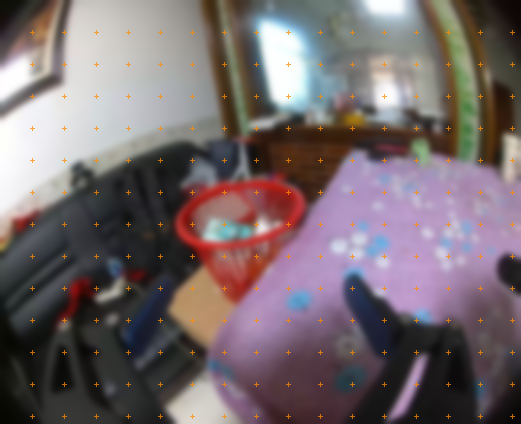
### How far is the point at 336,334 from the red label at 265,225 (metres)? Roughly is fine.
0.22m

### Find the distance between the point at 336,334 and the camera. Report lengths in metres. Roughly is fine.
0.14m

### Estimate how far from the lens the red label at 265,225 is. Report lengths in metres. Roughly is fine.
0.34m

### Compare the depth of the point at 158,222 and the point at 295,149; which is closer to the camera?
The point at 158,222

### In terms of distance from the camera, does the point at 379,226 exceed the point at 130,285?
Nope

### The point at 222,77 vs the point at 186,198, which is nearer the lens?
The point at 186,198

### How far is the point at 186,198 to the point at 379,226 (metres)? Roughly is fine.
0.93m

